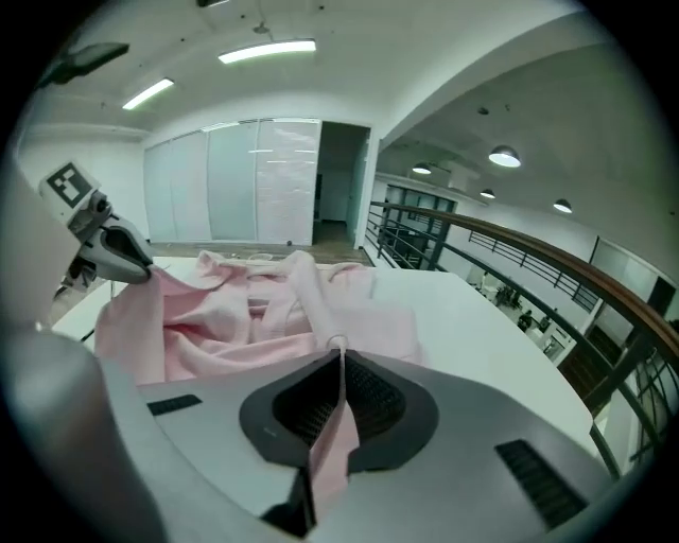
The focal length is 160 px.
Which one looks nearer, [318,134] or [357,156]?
[318,134]

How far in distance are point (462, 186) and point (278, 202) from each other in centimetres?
536.6

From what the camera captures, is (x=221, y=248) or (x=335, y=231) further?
(x=335, y=231)

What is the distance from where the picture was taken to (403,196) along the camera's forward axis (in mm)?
6126

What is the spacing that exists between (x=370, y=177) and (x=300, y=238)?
1.830 m

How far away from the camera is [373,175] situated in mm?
2672

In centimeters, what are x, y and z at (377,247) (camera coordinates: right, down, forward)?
(61.7, -54.4, 299.8)

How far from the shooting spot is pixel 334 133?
2960mm

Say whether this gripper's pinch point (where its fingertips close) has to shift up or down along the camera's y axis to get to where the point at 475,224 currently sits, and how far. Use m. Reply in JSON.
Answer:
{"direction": "up", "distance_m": 0.348}

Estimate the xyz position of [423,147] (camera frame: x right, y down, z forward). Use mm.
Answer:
(2630, -4289, 4137)

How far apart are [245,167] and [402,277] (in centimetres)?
348.5

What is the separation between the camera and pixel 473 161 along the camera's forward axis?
3.829 meters

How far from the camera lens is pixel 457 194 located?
5.112m

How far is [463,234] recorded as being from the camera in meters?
6.564

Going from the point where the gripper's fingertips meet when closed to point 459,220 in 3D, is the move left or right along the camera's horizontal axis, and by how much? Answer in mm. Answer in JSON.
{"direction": "right", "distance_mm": 755}

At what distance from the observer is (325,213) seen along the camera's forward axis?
5.696 meters

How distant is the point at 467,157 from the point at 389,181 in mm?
2896

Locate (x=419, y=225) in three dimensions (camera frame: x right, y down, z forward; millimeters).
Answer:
(3488, -2369, 6855)

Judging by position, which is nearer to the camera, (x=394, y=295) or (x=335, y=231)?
(x=394, y=295)

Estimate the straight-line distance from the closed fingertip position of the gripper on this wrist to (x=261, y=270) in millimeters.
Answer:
333

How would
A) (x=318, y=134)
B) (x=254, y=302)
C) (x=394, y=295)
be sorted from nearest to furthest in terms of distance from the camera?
(x=254, y=302) → (x=394, y=295) → (x=318, y=134)

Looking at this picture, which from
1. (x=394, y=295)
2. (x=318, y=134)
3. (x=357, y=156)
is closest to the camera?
(x=394, y=295)

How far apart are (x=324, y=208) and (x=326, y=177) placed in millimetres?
1114

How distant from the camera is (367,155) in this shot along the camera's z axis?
2.504 metres

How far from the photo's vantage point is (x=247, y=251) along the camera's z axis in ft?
8.469

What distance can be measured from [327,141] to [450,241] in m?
6.698

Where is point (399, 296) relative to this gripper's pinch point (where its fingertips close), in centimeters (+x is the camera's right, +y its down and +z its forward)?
(14.0, -0.2, 26.8)
